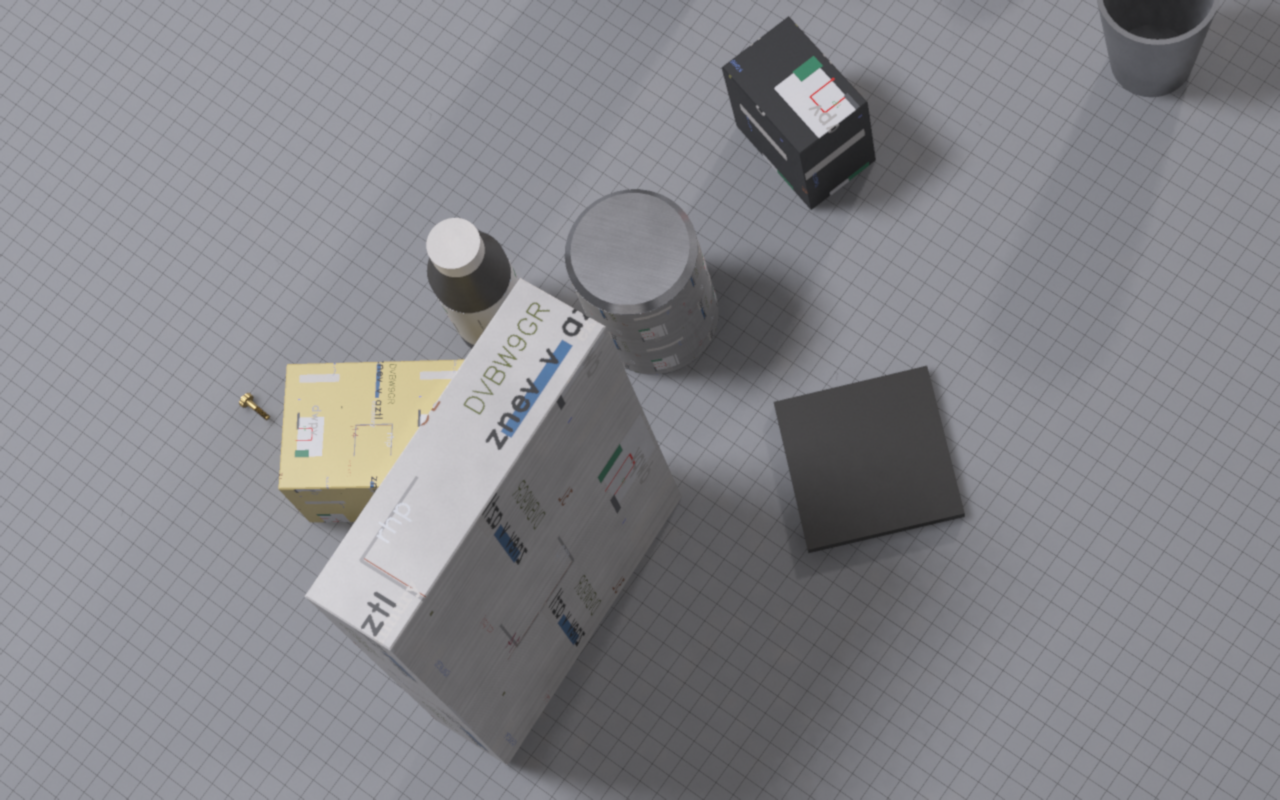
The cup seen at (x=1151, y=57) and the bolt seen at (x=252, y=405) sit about 2 feet from each other.
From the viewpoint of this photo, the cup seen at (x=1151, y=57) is 5 feet away.
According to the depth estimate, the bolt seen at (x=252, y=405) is 5 feet from the camera.
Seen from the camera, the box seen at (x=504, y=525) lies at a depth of 4 feet.
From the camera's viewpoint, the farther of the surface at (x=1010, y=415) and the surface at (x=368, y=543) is the surface at (x=1010, y=415).
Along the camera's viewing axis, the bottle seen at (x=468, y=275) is 5 feet out.
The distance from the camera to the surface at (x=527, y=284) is 4 feet.
